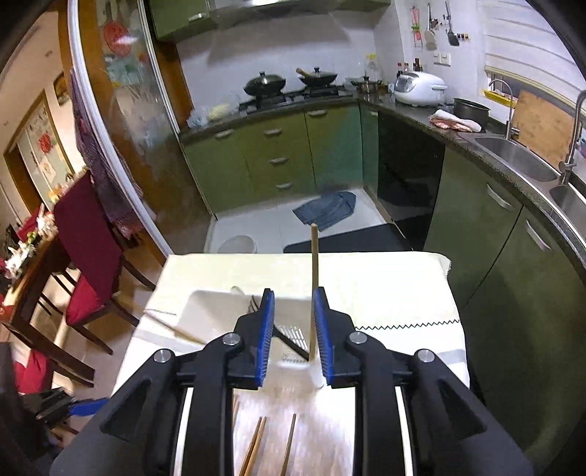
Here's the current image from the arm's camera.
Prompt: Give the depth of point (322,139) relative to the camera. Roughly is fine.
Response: Around 1.5 m

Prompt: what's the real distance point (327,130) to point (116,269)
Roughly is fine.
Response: Around 1.7 m

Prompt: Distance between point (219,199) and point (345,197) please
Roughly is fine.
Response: Around 1.0 m

